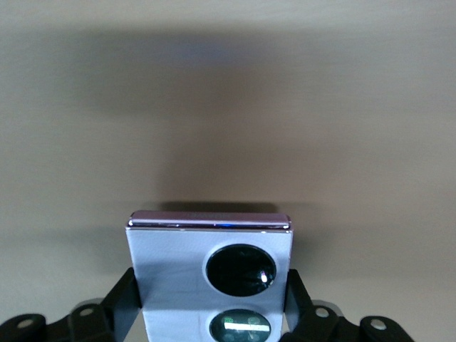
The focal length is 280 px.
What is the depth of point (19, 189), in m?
0.14
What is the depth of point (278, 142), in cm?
12.2
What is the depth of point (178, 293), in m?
0.14
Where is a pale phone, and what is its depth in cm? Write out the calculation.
Pixel: (206, 267)
Endpoints: (135, 276), (286, 276)
Apparent size = 286 − 135 = 151 px
Physical size ≈ 7.2 cm
Depth = focal length × physical size / apparent size = 280 × 7.2 / 151 = 13.4 cm
